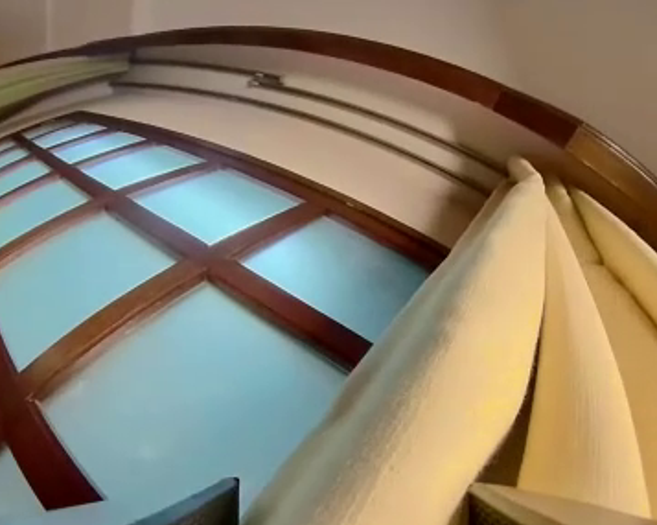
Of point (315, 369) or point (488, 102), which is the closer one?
point (315, 369)

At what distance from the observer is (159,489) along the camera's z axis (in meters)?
0.140

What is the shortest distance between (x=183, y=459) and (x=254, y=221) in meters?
0.340

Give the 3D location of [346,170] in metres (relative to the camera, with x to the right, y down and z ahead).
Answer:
(0.053, -0.284, 0.874)

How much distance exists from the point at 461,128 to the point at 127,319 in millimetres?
788

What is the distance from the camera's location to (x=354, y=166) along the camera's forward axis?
33.80 inches

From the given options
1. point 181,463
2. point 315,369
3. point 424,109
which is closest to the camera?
point 181,463

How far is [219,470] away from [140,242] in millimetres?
320

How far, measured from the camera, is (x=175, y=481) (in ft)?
0.481

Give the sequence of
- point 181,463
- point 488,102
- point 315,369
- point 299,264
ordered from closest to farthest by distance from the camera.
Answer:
point 181,463 < point 315,369 < point 299,264 < point 488,102

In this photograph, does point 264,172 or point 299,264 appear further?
point 264,172

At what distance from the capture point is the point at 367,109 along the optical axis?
0.794 meters

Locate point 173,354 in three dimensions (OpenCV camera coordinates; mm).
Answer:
(-146, 78, 234)

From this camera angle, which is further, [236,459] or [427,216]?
[427,216]

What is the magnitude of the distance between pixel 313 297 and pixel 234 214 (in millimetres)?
210

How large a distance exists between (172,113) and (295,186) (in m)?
1.057

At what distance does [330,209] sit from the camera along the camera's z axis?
0.497m

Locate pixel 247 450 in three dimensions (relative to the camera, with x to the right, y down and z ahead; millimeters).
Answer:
(-66, 139, 177)

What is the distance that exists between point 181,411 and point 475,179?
0.791 metres

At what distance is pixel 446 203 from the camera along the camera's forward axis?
75.2cm

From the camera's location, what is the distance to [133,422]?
175 millimetres

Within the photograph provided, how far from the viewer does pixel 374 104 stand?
0.778 meters

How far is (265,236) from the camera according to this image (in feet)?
1.333
